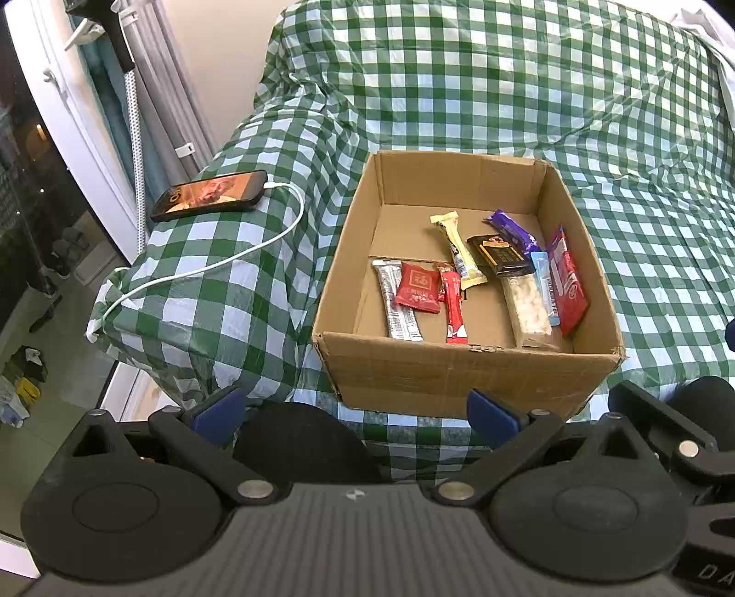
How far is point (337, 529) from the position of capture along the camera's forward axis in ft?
0.160

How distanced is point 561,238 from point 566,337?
12.5 centimetres

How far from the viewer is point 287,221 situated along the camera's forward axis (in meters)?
0.434

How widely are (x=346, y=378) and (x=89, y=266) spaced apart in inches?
50.86

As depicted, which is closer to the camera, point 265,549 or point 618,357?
point 265,549

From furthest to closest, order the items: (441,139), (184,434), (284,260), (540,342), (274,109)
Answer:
1. (441,139)
2. (274,109)
3. (284,260)
4. (540,342)
5. (184,434)

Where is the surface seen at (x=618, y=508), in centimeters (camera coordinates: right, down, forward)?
(5.0, 3.9, 4.2)

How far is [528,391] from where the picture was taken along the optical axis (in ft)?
0.931

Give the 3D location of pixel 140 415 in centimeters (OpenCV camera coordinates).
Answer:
(-71.0, 35.2, 91.0)

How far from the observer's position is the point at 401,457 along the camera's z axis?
37.5cm

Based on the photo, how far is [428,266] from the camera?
459 millimetres

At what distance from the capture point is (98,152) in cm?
73.8

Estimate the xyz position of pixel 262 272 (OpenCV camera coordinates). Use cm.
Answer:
(-10.7, -3.9, 37.2)

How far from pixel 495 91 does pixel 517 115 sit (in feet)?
0.241

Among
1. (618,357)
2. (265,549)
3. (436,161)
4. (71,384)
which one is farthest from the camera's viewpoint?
(71,384)

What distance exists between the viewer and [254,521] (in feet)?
0.160

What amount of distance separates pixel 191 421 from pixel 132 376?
1.127 meters

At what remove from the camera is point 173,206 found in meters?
0.389

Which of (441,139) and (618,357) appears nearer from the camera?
(618,357)

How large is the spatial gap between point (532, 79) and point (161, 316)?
0.813m

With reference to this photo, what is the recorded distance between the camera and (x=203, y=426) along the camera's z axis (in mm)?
100

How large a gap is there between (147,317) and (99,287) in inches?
41.70

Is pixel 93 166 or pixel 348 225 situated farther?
pixel 93 166
